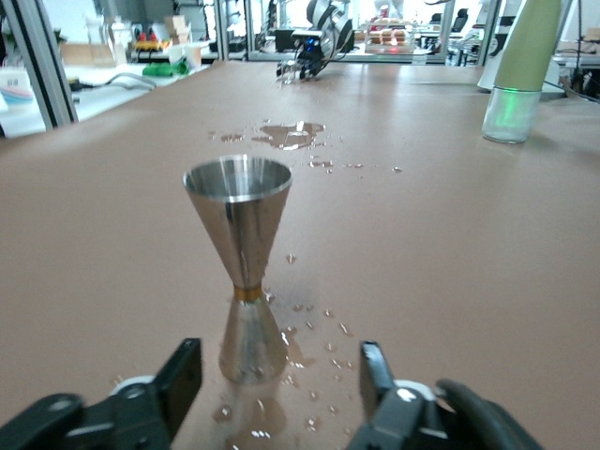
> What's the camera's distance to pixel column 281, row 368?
8.4 inches
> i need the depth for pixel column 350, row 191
16.9 inches
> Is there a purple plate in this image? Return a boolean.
false
